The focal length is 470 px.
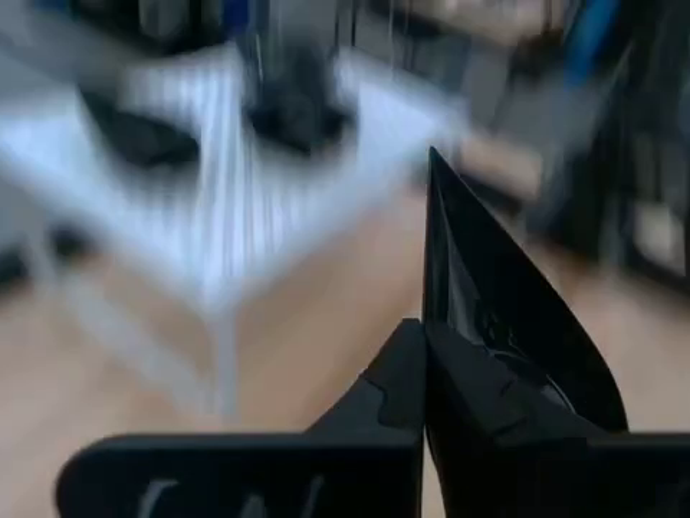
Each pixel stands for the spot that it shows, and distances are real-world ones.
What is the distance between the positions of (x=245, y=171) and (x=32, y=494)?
0.724 feet

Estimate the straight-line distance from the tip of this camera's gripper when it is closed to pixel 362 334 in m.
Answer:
0.28

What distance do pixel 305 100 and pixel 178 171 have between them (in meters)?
0.09

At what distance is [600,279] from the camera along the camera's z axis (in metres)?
0.47

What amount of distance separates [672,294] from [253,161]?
44.6 cm

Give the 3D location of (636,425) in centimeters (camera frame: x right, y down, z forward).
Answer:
(23.0, 13.1, 34.5)

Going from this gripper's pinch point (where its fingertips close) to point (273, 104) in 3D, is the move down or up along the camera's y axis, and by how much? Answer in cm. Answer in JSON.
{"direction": "up", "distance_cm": 11.9}

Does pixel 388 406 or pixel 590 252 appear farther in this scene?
pixel 590 252

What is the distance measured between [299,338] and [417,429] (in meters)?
0.32

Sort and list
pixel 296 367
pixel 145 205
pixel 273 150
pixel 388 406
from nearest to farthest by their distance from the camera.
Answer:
pixel 388 406, pixel 145 205, pixel 273 150, pixel 296 367

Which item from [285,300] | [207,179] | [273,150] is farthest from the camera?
[285,300]

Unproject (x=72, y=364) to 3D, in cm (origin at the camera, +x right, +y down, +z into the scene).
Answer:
(-18.9, 7.4, 33.8)

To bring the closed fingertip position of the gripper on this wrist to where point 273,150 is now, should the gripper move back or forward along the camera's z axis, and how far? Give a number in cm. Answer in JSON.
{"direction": "forward", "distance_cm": 20.2}

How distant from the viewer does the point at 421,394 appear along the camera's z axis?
2.75 inches

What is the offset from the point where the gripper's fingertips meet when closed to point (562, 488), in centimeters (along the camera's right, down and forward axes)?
(0.0, 0.0, -6.8)

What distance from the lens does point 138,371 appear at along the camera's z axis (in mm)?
339

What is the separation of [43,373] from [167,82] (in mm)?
223

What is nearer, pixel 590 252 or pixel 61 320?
pixel 61 320

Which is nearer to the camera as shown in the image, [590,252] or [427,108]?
[427,108]

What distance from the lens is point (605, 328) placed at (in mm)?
417

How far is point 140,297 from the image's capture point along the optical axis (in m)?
0.39

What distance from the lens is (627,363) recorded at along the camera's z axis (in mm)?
390

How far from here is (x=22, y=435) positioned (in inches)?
11.81

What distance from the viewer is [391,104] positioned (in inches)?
14.80

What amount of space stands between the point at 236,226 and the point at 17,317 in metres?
0.22

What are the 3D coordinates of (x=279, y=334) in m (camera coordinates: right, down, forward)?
(-0.051, 0.060, 0.374)

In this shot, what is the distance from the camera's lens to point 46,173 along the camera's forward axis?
265mm
